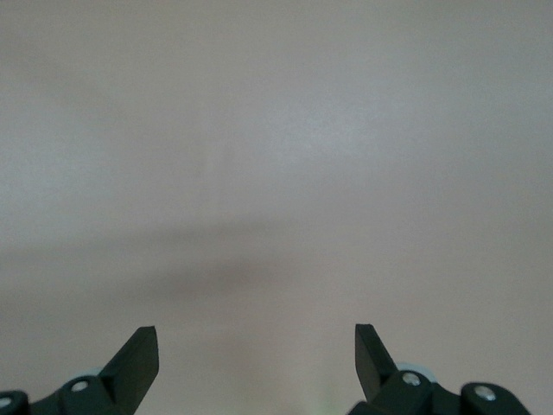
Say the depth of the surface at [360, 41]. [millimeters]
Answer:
Somewhere near 613 mm.
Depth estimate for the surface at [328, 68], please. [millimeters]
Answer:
620 mm.
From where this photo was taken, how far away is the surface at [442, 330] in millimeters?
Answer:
It's 681 mm away.
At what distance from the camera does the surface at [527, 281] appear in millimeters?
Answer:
667 mm from the camera.
